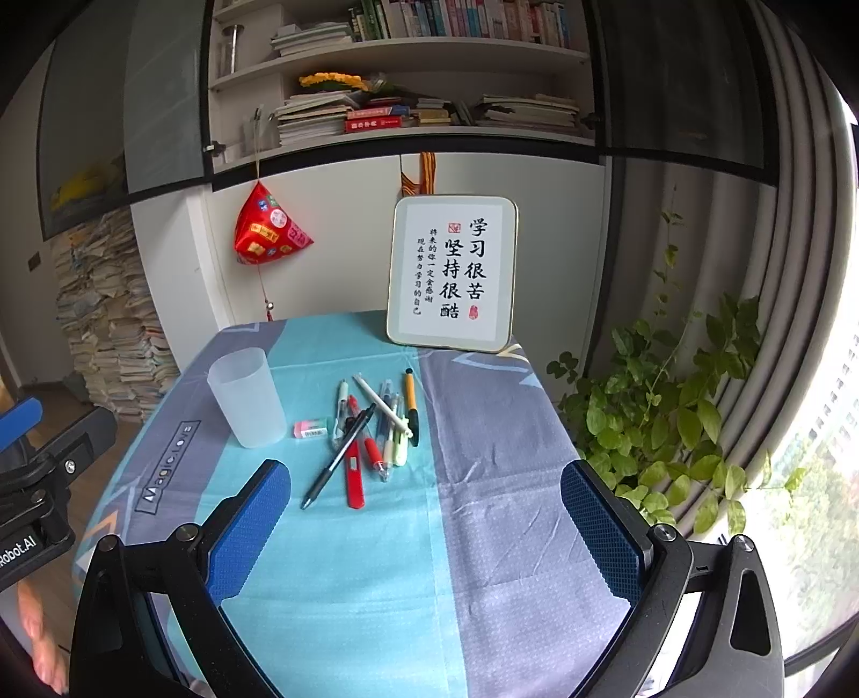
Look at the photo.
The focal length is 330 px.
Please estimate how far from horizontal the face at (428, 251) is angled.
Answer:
65°
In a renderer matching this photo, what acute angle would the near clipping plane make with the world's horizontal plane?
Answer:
59°
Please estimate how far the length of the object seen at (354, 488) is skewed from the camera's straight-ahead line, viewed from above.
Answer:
12°
